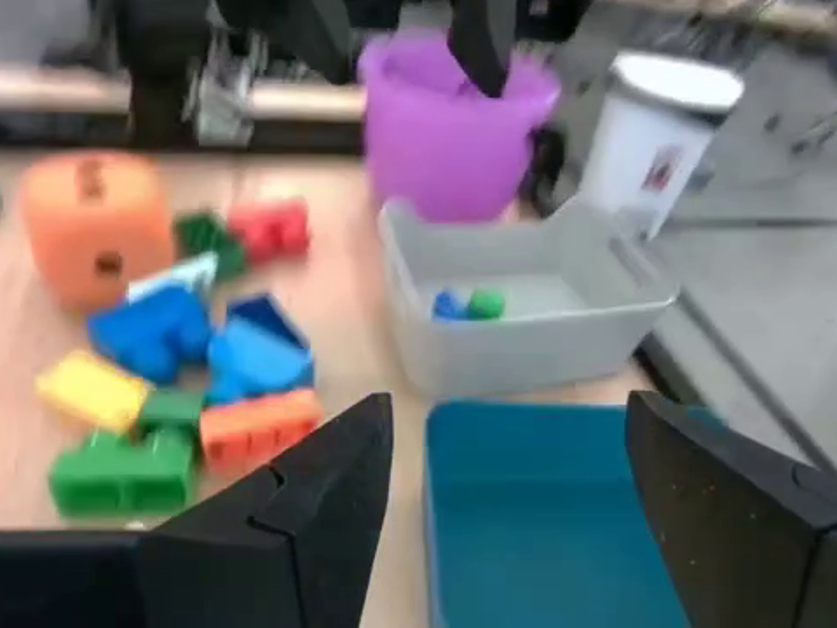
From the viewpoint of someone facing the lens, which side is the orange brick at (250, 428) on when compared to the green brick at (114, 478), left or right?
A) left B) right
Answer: A
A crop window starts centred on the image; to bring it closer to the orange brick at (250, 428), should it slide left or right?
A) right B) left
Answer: B
